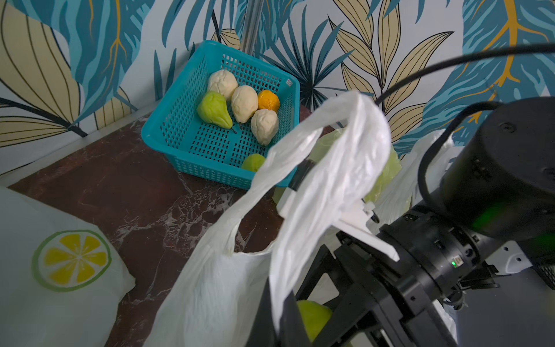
- Euclidean point (294, 55)–point (455, 250) (inches): 26.0
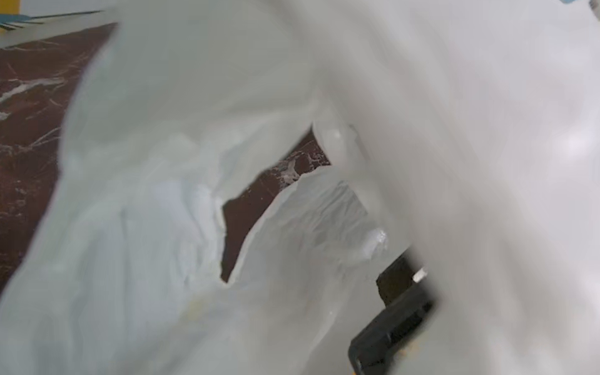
- Euclidean point (77, 24)–point (53, 17) (inches): 1.1
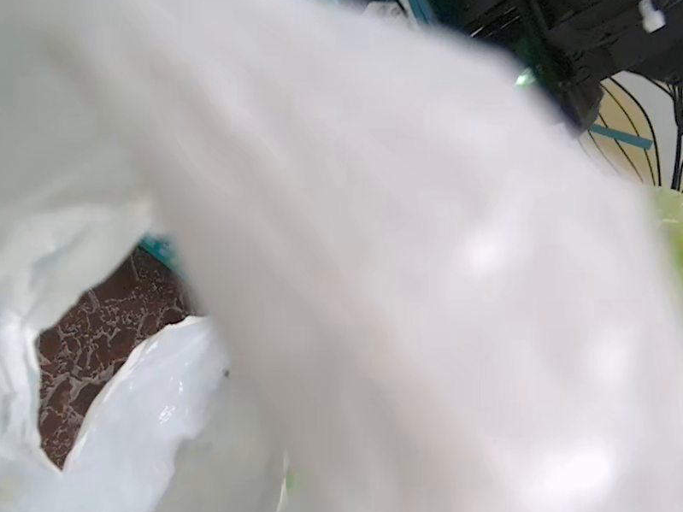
- Euclidean point (520, 44)–point (535, 23) (inches): 0.5
